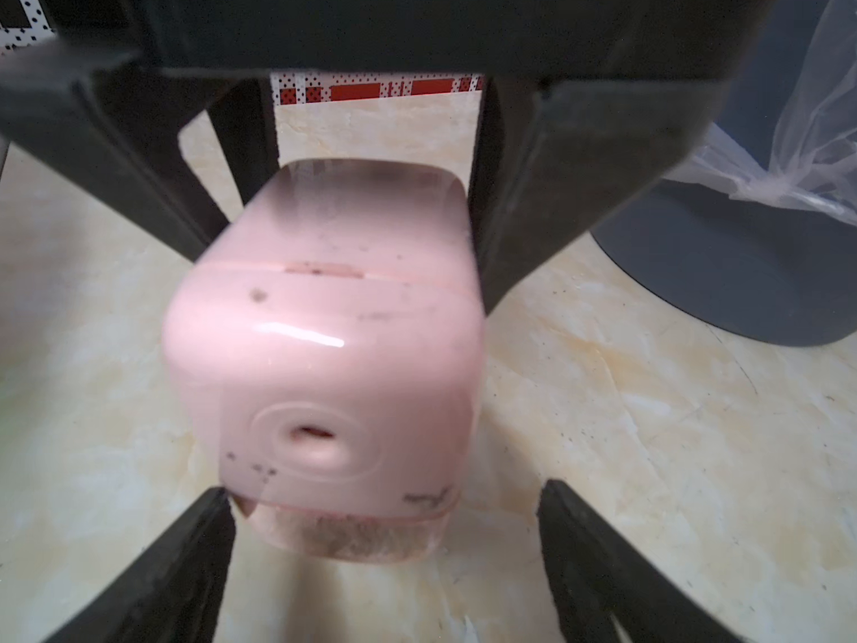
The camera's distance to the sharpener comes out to 5.4cm.
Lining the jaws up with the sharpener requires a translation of 0.8cm to the left and 5.8cm up.
